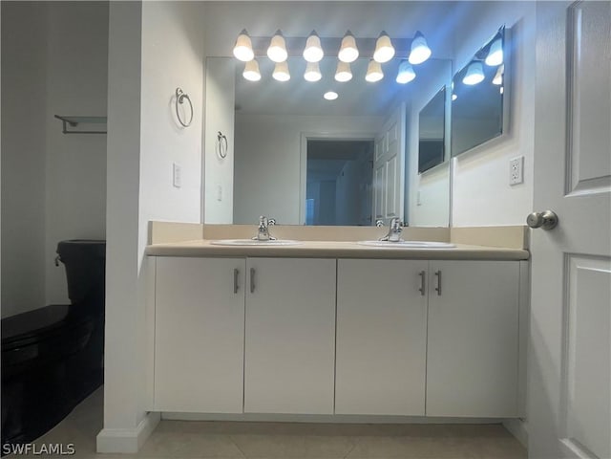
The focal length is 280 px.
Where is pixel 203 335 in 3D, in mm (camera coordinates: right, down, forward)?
(-424, 440, 1181)

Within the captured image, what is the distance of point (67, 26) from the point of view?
1.68 metres

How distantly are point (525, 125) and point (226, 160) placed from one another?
1.54 m

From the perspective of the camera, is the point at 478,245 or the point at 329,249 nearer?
the point at 329,249

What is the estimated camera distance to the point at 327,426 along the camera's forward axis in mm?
1275

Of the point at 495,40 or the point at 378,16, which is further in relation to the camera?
the point at 378,16

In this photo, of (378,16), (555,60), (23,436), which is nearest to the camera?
(555,60)

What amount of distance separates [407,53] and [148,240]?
1.78m

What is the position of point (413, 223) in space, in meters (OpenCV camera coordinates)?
(0.67, -0.04, 1.75)

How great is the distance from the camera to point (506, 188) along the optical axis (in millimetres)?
1276

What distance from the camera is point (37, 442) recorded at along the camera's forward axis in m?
1.15

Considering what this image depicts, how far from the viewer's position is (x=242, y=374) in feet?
3.87

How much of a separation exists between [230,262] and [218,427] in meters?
0.76

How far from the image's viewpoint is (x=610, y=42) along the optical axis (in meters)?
0.71

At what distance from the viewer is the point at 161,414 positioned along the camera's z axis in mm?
1308

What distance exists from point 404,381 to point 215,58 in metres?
2.03

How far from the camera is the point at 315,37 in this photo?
167 centimetres

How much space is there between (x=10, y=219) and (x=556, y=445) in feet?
8.52

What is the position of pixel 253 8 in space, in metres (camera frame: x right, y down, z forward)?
(-0.32, -1.35, 1.73)

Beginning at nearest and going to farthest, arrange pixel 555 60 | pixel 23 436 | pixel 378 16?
pixel 555 60
pixel 23 436
pixel 378 16

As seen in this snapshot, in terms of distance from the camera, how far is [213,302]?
118cm

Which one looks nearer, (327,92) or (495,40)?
(495,40)

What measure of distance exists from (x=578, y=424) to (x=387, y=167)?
1.37 m
